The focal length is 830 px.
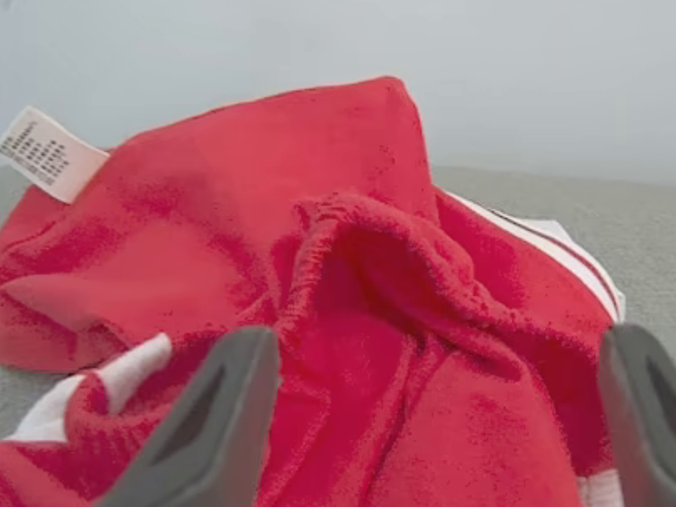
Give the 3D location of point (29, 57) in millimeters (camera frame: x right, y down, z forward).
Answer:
(-182, -115, 527)

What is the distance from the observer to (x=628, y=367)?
0.309ft

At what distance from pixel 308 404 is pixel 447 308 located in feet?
0.12

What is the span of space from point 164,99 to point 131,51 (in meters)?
0.04

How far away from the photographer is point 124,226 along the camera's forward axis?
284 millimetres

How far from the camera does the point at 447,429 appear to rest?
0.15 meters

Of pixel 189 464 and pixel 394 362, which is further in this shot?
pixel 394 362

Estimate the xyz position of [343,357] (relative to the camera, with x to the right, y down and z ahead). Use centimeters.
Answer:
(0.1, 2.1, 16.6)

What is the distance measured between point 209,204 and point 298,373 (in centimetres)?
10.9

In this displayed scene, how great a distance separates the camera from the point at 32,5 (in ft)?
1.67

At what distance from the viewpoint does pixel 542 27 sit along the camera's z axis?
1.770ft

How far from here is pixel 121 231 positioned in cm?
28.2

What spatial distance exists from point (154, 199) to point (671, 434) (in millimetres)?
227

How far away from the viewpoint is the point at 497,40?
54.4cm

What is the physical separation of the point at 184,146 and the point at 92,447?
0.15m

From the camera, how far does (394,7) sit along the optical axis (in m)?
0.53

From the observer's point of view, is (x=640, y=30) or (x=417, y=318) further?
(x=640, y=30)

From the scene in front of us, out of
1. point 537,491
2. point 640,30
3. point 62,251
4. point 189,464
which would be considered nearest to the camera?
point 189,464

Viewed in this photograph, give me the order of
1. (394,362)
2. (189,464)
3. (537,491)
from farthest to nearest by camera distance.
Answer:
(394,362)
(537,491)
(189,464)

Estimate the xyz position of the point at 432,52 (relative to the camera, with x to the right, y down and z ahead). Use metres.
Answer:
(0.063, -0.132, 0.547)

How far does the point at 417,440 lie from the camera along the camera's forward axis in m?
0.15

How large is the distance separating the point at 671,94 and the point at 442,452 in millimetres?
509

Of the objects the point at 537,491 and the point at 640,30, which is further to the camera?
the point at 640,30
